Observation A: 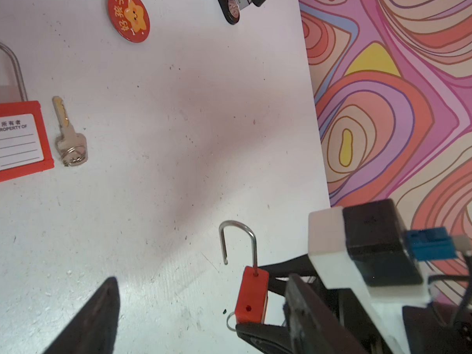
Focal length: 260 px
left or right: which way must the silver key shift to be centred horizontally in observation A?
right

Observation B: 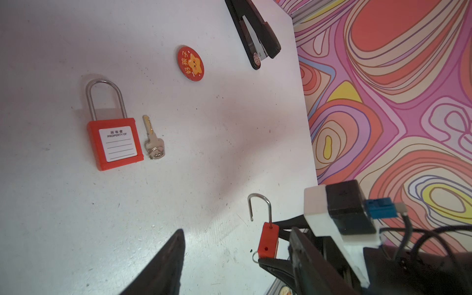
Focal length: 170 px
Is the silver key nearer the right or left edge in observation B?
left

